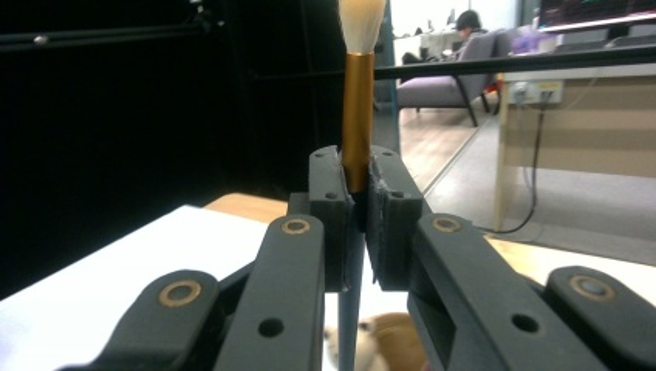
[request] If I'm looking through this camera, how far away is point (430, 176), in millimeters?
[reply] 2224 millimeters.
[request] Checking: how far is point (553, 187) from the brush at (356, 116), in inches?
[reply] 86.0 inches.
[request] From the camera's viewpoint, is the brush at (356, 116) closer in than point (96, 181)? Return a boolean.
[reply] True
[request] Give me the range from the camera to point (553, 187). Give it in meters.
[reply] 1.881 meters.
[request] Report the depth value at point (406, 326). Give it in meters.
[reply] 0.223 meters.
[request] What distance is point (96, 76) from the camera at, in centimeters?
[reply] 106.5 centimeters.
